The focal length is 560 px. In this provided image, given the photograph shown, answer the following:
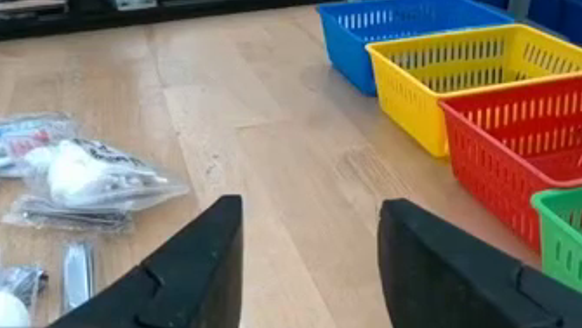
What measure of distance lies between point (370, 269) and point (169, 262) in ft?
0.838

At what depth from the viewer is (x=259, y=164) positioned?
411 mm

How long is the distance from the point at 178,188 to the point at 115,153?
0.050 meters

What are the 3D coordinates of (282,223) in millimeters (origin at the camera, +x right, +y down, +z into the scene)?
(-6, 36, 353)

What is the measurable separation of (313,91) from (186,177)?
0.559ft

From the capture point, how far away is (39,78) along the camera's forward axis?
0.547 m

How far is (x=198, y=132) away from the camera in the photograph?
45.2 centimetres

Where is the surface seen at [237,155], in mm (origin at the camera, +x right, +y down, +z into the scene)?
(-41, -7, 421)

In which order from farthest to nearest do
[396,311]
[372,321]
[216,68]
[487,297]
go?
[216,68]
[372,321]
[396,311]
[487,297]

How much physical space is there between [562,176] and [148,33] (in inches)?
18.57

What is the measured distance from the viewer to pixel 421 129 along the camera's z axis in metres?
0.417

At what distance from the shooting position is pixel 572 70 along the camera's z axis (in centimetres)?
44.2

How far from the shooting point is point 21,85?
1.742 ft

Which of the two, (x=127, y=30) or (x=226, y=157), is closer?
(x=226, y=157)

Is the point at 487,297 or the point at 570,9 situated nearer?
the point at 487,297

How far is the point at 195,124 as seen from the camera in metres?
0.464

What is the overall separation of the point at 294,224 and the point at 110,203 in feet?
0.368

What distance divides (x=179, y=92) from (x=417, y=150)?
0.222 m

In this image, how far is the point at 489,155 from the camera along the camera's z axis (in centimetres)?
33.5

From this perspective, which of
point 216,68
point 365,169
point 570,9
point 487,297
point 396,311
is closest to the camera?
point 487,297

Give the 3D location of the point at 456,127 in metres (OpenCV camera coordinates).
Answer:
(0.104, -0.024, 0.363)

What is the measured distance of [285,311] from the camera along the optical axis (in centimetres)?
29.3
